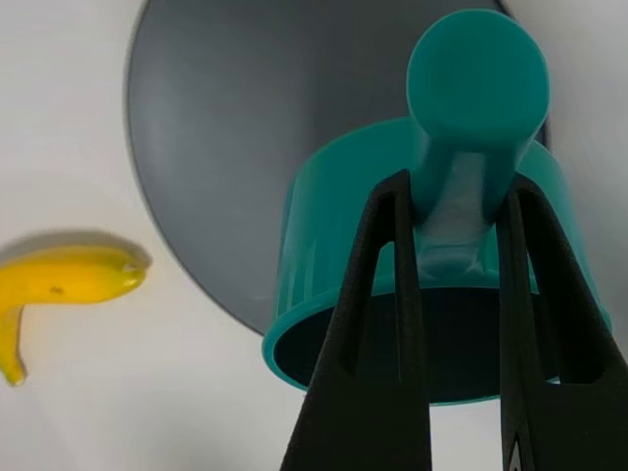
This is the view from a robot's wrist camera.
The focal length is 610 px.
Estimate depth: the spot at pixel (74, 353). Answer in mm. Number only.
457
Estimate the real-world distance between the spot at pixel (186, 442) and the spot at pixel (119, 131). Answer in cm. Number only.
20.9
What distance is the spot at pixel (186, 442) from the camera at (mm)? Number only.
427
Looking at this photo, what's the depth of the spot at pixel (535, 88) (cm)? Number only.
9.3
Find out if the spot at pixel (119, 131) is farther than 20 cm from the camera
Yes
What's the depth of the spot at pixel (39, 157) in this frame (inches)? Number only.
16.6
